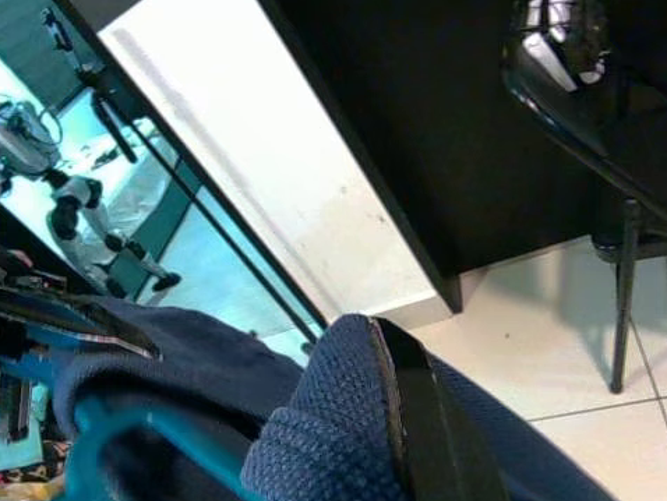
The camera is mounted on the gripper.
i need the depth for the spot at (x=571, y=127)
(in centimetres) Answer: 84
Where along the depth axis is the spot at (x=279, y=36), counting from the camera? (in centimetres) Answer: 107
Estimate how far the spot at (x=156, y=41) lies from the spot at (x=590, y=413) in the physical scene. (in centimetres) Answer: 111
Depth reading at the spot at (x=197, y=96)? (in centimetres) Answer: 116
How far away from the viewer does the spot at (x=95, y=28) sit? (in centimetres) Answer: 115
